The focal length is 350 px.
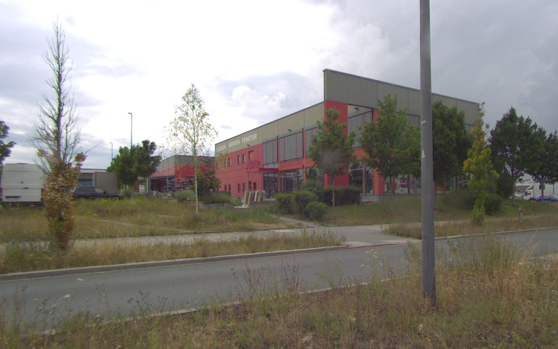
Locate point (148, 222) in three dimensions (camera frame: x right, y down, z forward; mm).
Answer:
(-6196, 2189, 16700)

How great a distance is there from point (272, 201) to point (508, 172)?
2530 cm

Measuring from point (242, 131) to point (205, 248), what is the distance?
52.7 meters

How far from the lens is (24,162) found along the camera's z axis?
1924 cm

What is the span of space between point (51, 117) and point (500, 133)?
3615cm

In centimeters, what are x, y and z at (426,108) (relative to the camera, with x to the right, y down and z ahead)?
(174, -75, 412)

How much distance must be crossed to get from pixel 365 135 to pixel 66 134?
63.6ft

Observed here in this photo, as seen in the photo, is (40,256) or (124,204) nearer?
(40,256)

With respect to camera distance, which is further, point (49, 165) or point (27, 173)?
point (27, 173)

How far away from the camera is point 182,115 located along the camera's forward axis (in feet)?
57.8

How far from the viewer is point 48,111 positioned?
8.34 meters

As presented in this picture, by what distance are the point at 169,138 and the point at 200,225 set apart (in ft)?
14.3

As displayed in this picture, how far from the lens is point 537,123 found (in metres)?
38.7

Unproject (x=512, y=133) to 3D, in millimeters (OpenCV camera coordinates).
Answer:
(21843, -3629, 32130)

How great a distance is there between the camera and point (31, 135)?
8.25 meters

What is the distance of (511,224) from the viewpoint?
668 inches

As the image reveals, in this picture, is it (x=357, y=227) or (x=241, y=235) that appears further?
(x=357, y=227)

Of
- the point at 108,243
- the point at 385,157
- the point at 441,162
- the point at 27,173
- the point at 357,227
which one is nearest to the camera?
the point at 108,243

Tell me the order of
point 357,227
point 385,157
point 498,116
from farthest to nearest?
point 498,116 → point 385,157 → point 357,227

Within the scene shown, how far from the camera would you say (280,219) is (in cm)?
1888

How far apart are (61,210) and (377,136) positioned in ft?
61.2

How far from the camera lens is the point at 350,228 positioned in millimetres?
15725

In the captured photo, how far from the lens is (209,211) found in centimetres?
2048
